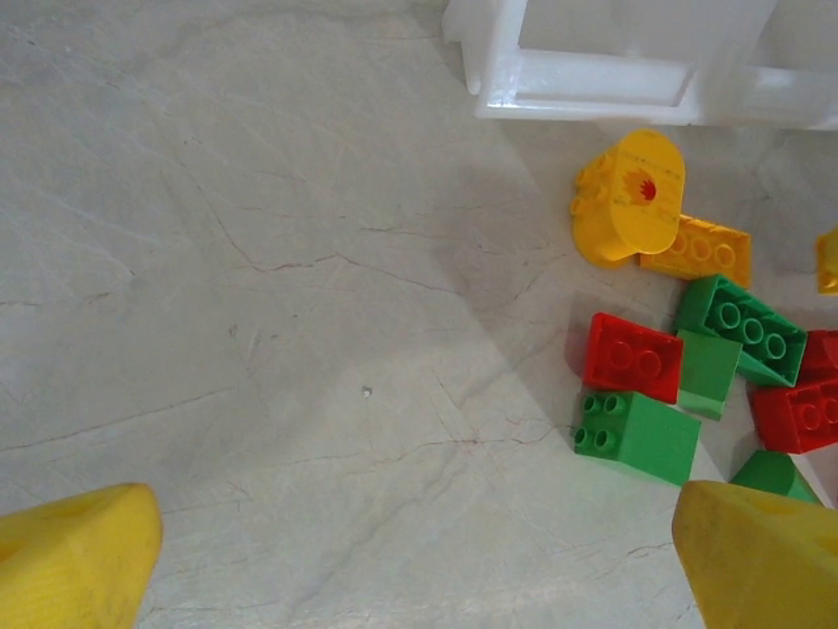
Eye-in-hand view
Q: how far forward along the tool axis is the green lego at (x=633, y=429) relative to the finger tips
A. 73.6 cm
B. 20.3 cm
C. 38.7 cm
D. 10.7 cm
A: D
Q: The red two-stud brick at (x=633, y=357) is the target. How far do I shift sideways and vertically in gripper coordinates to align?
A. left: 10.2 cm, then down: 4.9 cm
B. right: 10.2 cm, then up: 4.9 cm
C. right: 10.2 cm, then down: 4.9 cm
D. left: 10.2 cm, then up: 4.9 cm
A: C
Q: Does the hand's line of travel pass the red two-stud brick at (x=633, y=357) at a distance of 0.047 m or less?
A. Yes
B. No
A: B
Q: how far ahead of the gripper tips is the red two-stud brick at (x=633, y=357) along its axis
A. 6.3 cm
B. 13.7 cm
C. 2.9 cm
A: B
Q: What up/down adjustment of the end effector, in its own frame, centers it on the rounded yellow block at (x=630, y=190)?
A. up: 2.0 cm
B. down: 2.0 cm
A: A
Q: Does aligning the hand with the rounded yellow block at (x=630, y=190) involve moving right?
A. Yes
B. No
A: A
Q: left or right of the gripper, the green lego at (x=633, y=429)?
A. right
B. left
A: A
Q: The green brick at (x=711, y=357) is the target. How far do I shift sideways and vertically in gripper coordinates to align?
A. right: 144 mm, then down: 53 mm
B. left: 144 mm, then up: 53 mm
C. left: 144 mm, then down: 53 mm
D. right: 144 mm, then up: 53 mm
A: A
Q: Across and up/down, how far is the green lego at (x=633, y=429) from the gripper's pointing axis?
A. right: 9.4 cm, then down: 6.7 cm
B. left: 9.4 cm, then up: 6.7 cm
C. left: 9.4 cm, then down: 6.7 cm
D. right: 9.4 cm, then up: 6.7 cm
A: A
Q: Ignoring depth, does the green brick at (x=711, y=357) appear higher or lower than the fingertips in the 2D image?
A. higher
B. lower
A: A
